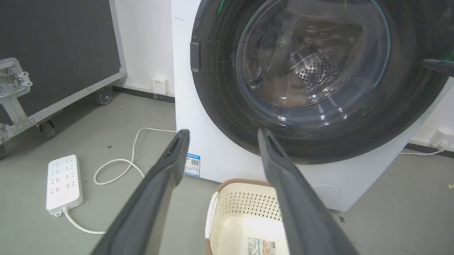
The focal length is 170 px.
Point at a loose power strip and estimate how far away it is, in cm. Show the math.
Location: (63, 184)
Edges: (46, 187), (81, 183)
Size in the image = √((81 − 46)² + (187 − 183)²) = 35 px
True size ≈ 11.1 cm
Depth = focal length × true size ÷ size in the image = 170 × 11.1 ÷ 35 = 53.9 cm
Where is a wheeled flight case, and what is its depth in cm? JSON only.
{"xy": [60, 46], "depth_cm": 69.7}
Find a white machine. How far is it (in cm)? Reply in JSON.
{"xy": [227, 159], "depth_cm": 56.6}
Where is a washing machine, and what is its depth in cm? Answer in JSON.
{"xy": [181, 106], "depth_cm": 49.2}
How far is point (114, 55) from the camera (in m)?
1.001
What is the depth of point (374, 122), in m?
0.366
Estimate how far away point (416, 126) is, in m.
0.379
